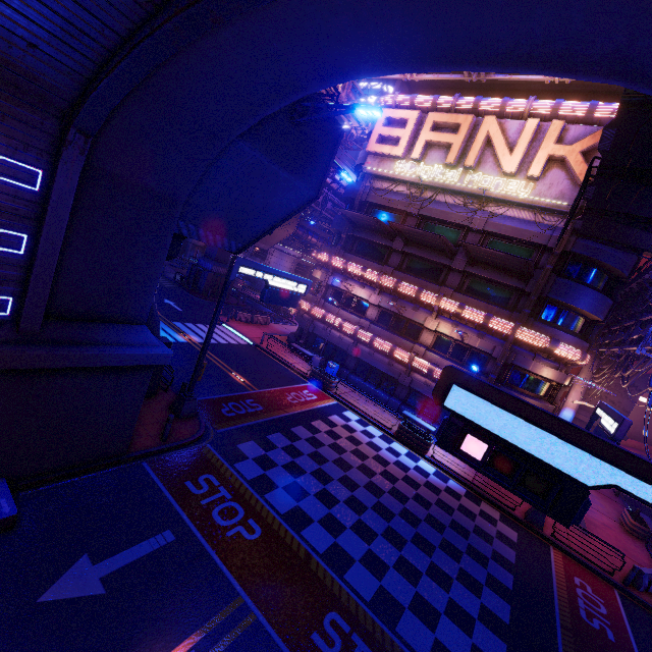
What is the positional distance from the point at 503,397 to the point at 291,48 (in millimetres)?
7659

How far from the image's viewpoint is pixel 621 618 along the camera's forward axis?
13.0 meters

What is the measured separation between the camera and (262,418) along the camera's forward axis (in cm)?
1695

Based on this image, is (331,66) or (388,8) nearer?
(388,8)

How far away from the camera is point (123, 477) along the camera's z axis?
10219 millimetres

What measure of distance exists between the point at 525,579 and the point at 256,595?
1124cm

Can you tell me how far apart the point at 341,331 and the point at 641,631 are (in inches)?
877

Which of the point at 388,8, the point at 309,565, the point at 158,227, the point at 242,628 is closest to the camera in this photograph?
the point at 388,8

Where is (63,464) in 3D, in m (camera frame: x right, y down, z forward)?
(-7.52, 3.96, 9.34)

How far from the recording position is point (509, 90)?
2547 centimetres

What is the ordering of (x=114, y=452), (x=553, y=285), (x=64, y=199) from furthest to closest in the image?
(x=553, y=285) → (x=114, y=452) → (x=64, y=199)

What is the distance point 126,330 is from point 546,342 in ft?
72.3

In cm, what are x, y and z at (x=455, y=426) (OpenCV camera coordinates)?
(270, 208, 677)

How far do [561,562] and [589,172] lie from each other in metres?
17.2

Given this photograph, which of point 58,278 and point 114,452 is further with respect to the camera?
point 114,452

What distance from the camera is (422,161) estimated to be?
2441cm

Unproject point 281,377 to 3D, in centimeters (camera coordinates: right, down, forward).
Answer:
(-318, 370, 2342)

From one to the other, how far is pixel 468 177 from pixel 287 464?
21.6m

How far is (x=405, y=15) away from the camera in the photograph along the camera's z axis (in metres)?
4.72

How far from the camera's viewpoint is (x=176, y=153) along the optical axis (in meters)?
8.23

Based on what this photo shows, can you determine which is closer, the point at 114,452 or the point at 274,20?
the point at 274,20

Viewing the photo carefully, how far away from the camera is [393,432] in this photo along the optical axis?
2136cm

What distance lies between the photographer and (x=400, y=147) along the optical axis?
81.1 feet
